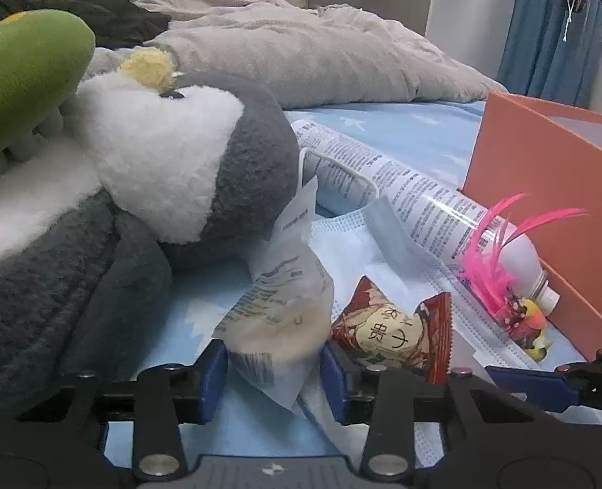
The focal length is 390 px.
which farther point column 239, row 365 or point column 501, row 341 = point column 501, row 341
how much farther point column 506, row 245 is than point column 246, row 449 (cm) = 6
range to point column 332, row 262 (cm) = 22
